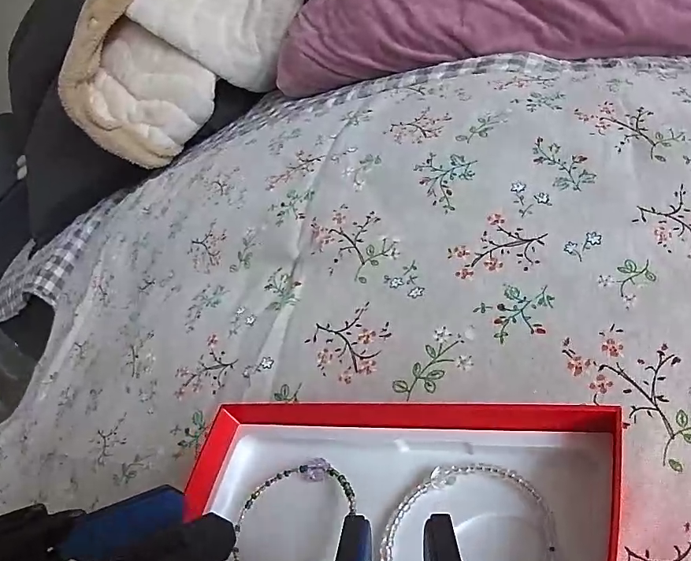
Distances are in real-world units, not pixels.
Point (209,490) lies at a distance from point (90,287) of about 0.48m.
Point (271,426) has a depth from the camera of 0.22m.
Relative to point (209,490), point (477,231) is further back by 0.09m.
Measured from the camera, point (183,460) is 0.28m away.
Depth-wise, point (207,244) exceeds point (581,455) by 0.30m.
